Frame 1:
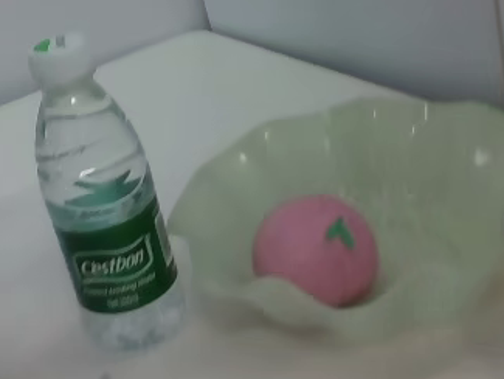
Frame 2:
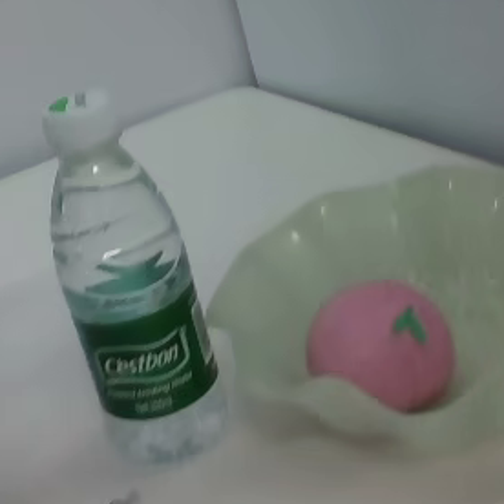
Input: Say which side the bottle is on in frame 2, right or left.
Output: left
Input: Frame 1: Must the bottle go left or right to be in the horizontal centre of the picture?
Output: right
